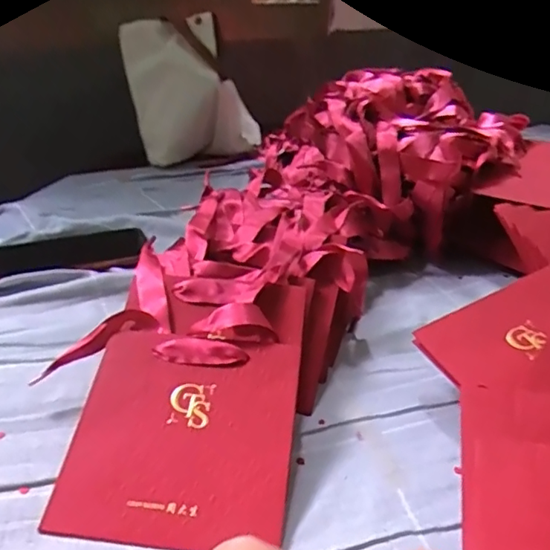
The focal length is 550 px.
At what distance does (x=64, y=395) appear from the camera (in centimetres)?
40.7

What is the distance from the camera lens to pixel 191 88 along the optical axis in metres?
0.802

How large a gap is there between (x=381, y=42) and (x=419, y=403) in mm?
964

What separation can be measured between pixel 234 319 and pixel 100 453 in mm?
126

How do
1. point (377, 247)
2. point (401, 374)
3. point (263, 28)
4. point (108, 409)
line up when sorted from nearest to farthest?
1. point (108, 409)
2. point (401, 374)
3. point (377, 247)
4. point (263, 28)

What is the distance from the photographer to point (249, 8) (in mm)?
982

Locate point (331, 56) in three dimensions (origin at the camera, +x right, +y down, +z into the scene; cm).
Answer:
(11.6, -45.1, 112.6)

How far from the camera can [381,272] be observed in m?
0.592

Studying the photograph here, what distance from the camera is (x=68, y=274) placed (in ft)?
1.765

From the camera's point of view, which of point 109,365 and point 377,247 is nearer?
point 109,365

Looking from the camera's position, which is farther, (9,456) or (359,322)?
(359,322)

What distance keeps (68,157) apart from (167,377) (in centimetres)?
76.1

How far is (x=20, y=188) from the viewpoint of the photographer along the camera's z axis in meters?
0.862

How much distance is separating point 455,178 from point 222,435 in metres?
0.380

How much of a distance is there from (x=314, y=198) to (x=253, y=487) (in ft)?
0.951

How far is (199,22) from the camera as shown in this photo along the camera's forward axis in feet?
2.732

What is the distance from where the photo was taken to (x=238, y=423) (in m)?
0.358

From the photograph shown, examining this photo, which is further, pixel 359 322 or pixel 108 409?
pixel 359 322

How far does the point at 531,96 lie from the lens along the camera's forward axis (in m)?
1.158

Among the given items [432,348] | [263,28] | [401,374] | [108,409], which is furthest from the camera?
[263,28]

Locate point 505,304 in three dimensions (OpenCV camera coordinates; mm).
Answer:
(183, 23, 433)

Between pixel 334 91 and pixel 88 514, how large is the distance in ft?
1.898

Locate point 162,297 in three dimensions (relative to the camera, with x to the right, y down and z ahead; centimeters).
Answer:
(-8.9, 1.8, 43.0)
